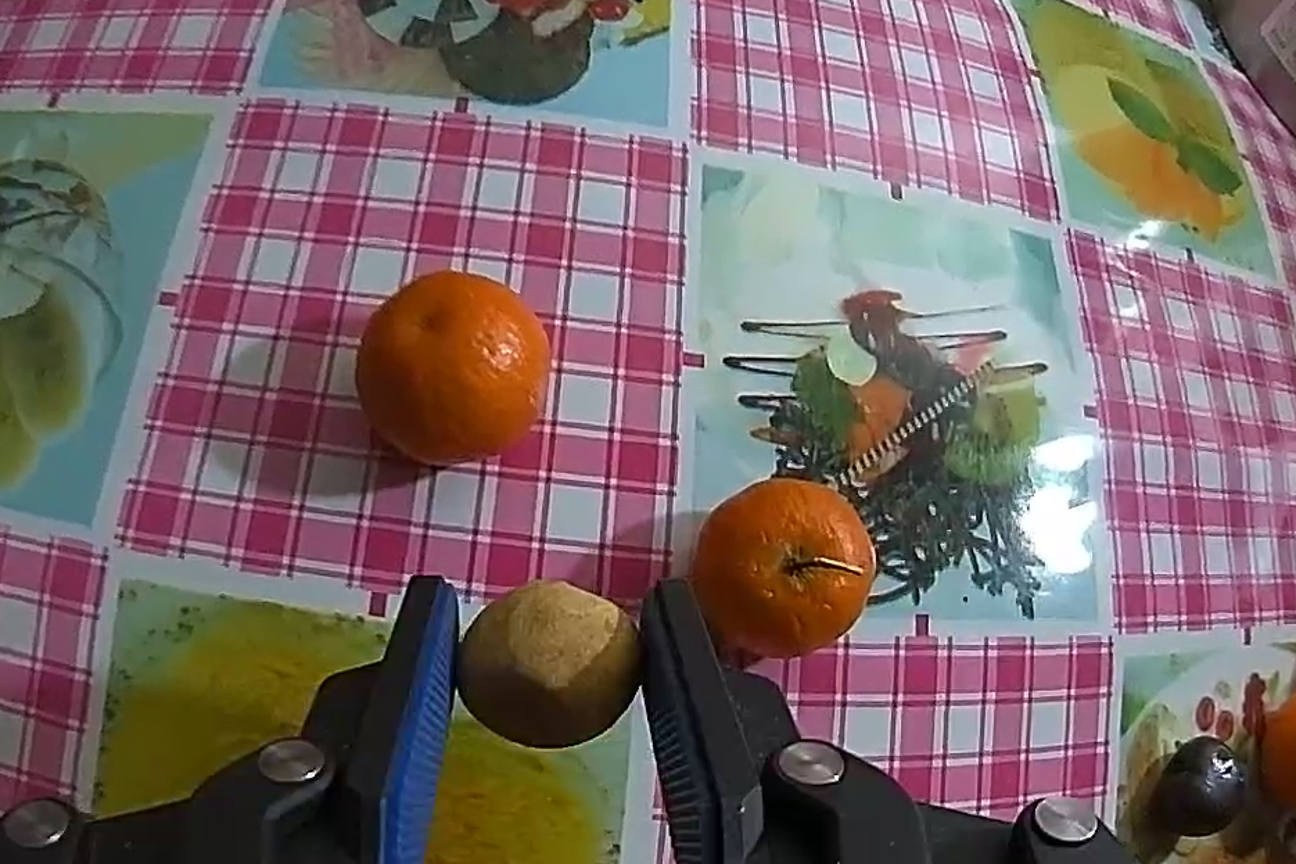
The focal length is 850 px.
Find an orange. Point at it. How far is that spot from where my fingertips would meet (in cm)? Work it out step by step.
Where the fingertips would meet: at (536, 598), depth: about 13.1 cm
Orange: at (451, 366), depth: about 16.1 cm
Ahead = object depth - fingertip depth = 16.1 - 13.1 = 3.0 cm
Right of the fingertips: about -1.6 cm
Down from the fingertips: about -3.7 cm
Distance = sqrt(ahead^2 + right^2 + down^2) = sqrt(3.0^2 + (-1.6)^2 + (-3.7)^2) = 5.0 cm
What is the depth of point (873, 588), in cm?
18.3
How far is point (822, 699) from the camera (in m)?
0.17
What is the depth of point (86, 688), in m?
0.16
